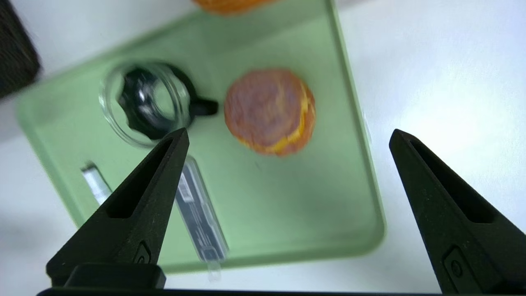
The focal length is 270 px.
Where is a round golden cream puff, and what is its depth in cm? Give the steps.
Location: (269, 111)
Endpoints: (224, 114), (315, 110)
Apparent span = √((315 − 224)² + (114 − 110)²) = 91 px
Actual span ≈ 7.5 cm
Depth = focal length × actual span / apparent span = 270 × 7.5 / 91 = 22.3 cm
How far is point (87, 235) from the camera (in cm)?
6.7
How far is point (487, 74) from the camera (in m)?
0.207
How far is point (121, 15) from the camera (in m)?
0.266
